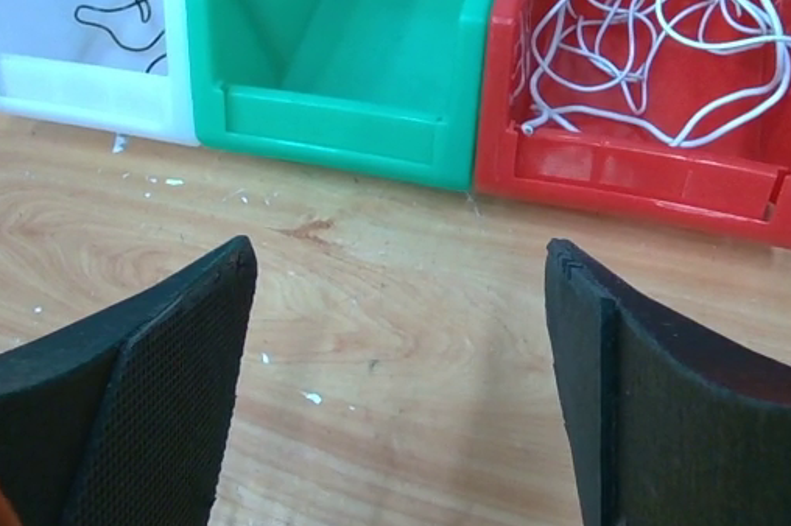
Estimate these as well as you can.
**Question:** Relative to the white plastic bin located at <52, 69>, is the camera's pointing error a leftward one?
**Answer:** no

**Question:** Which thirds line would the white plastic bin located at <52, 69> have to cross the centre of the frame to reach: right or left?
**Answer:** right

